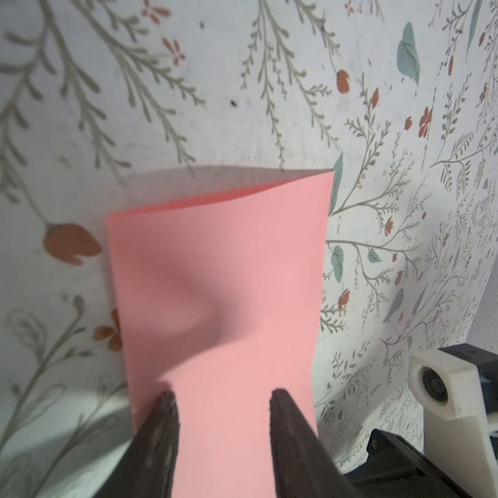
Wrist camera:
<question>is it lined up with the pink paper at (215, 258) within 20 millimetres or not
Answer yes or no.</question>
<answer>no</answer>
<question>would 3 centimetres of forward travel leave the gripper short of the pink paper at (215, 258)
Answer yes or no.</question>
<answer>no</answer>
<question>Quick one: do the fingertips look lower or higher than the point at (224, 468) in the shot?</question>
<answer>higher</answer>
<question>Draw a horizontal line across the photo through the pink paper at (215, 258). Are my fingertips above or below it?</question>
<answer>below</answer>
